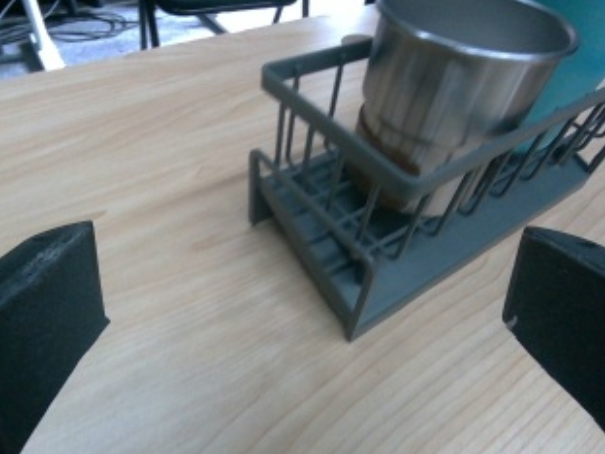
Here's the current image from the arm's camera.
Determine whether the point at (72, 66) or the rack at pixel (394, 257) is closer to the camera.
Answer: The rack at pixel (394, 257) is in front.
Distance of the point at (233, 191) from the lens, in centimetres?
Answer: Maybe 27.8 cm.
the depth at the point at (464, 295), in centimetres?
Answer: Roughly 24.3 cm.
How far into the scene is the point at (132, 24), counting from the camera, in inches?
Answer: Somewhere near 68.9 in.
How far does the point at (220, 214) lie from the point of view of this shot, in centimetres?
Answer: I'd estimate 26.2 cm.
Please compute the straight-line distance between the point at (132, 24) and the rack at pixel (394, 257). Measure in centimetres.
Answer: 194.0 cm
